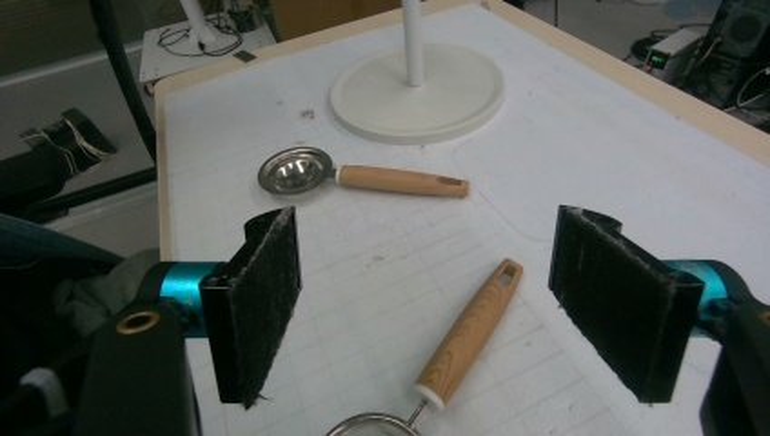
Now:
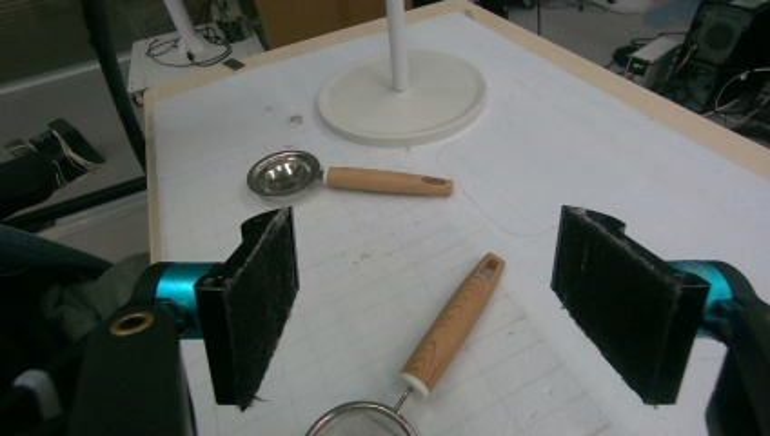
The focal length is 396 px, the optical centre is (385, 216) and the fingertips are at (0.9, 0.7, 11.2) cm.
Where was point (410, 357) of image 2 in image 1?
[425, 368]
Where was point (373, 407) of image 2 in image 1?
[386, 420]
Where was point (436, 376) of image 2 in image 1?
[452, 389]
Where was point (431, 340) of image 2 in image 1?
[447, 351]
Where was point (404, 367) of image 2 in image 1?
[418, 378]
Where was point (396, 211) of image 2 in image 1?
[410, 212]
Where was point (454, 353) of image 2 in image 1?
[471, 364]
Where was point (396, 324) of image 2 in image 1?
[410, 331]
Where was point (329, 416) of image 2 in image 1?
[341, 428]
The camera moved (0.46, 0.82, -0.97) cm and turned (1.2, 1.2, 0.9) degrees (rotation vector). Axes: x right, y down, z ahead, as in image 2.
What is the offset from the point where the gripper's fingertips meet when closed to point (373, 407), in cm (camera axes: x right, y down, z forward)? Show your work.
In image 1: (386, 420)
Lens distortion: small
Without the rotation = (386, 420) rotated by (-1.2, -1.2, -0.9) degrees = (381, 431)
Shift in y = 431 - 407 = 24 px
Pixels from centre = 431 - 216 = 215 px
Depth = (focal length * move down - pixels from centre * move ahead) / shift = (396 * 0.82 - 215 * (-0.97)) / 24 = (324.72 - (-208.55)) / 24 = 533.27 / 24 = 22.2 cm
Right of the camera = (x - centre x) * depth / focal length = (373 - 385) * 22.2 / 396 = -0.7 cm
Down from the camera = (y - centre y) * depth / focal length = (407 - 216) * 22.2 / 396 = 10.7 cm
From the fingertips = (right, down, depth) - fingertips = (-0.7, 10.7, 22.2) - (0.9, 0.7, 11.2) = (-1.6, 10.0, 11.0) cm
Is that point where the fingertips would close? no
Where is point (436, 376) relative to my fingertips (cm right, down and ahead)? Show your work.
In image 1: (452, 389)
Lens distortion: small
Without the rotation = (452, 389) rotated by (-1.2, -1.2, -0.9) degrees = (447, 397)
Shift in y = 397 - 376 = 21 px
Pixels from centre = 397 - 216 = 181 px
Depth = (focal length * move down - pixels from centre * move ahead) / shift = (396 * 0.82 - 181 * (-0.97)) / 21 = (324.72 - (-175.57)) / 21 = 500.29 / 21 = 23.8 cm
Right of the camera = (x - centre x) * depth / focal length = (436 - 385) * 23.8 / 396 = 3.1 cm
Down from the camera = (y - centre y) * depth / focal length = (376 - 216) * 23.8 / 396 = 9.6 cm
From the fingertips = (right, down, depth) - fingertips = (3.1, 9.6, 23.8) - (0.9, 0.7, 11.2) = (2.2, 8.9, 12.6) cm
Is that point where the fingertips would close? no
